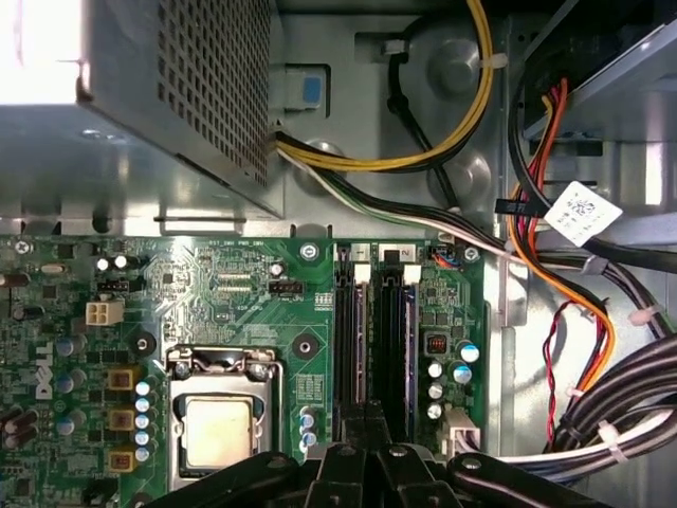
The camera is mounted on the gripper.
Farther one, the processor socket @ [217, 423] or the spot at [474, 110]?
The processor socket @ [217, 423] is the farther one.
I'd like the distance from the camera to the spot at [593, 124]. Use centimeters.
The spot at [593, 124] sits about 16.9 cm away.
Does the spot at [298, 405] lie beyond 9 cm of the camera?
Yes
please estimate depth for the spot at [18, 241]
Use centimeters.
Somewhere near 19.2 cm.
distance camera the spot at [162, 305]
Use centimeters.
Its depth is about 19.1 cm.
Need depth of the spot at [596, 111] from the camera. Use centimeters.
Its depth is about 15.6 cm.
